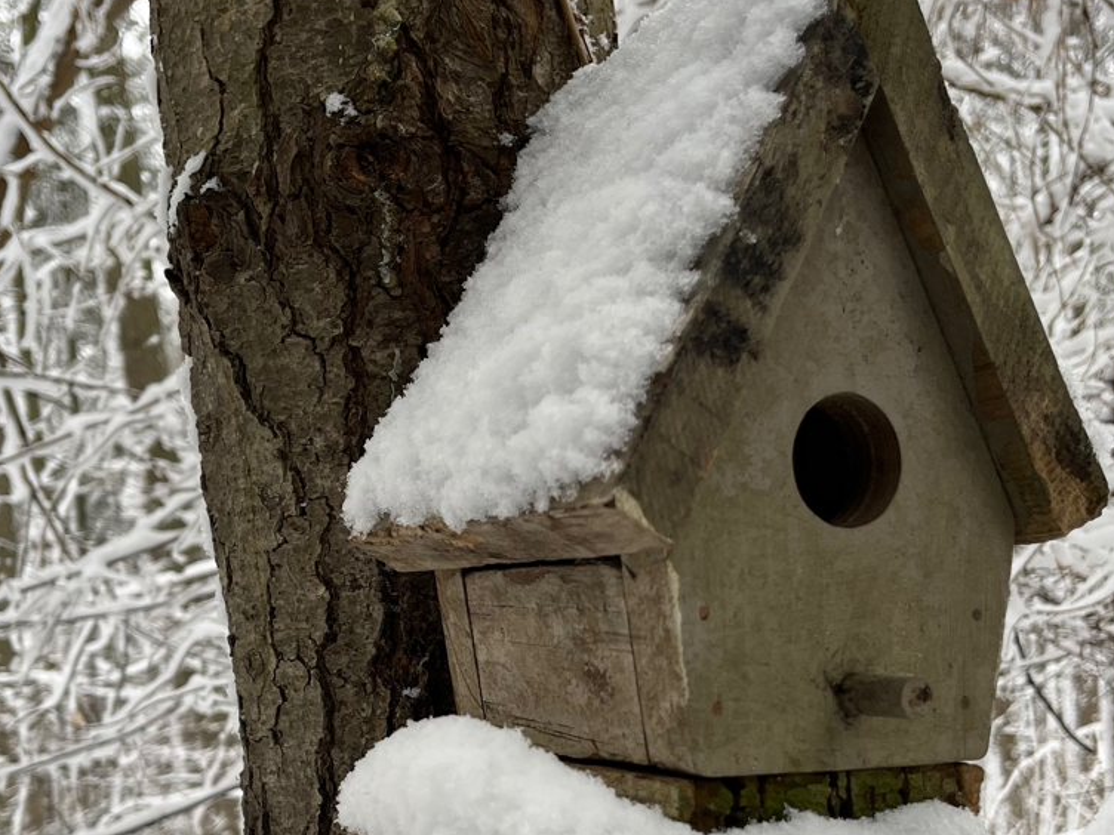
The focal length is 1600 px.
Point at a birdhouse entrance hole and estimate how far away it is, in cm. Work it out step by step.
Location: (846, 459)
Endpoints: (842, 393), (851, 526)
Size in the image = √((851 - 842)² + (526 - 393)²) = 133 px
Actual size ≈ 4.0 cm
Distance from the camera = focal length × actual size / size in the image = 1600 × 4.0 / 133 = 48.1 cm
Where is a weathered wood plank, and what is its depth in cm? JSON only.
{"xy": [969, 252], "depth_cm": 45.7}
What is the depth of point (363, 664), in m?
0.470
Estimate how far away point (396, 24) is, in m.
0.474
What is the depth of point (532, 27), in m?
0.491
